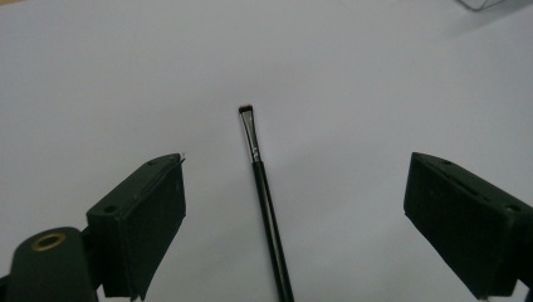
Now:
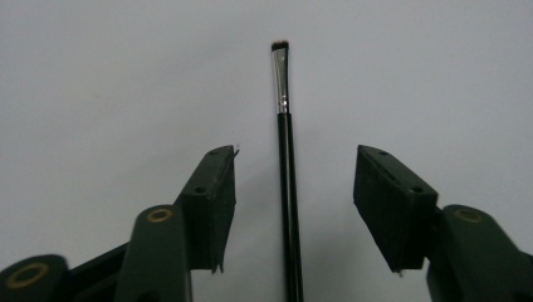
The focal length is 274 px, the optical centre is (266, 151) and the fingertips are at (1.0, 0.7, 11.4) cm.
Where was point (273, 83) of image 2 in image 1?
[244, 139]
